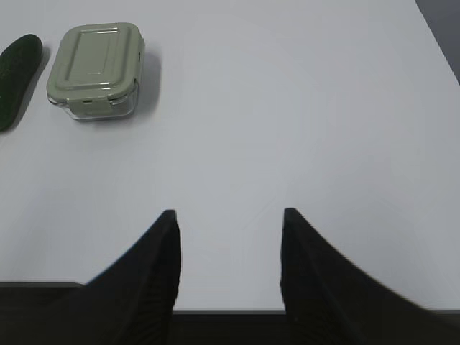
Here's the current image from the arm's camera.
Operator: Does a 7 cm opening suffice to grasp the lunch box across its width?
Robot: no
